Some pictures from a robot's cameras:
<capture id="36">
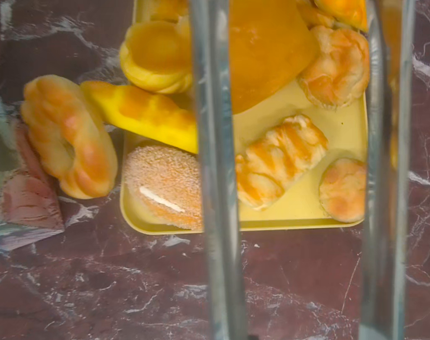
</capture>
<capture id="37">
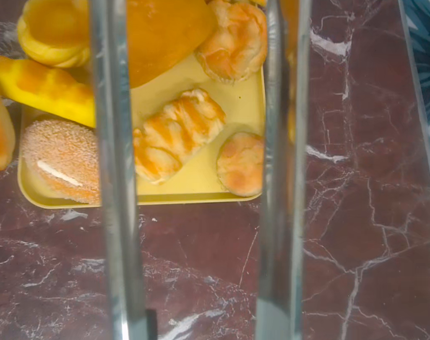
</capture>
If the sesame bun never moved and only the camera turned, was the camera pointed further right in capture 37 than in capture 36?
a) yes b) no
a
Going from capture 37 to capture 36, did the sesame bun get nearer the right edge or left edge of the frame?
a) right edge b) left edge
a
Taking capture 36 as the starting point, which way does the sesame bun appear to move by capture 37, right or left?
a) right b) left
b
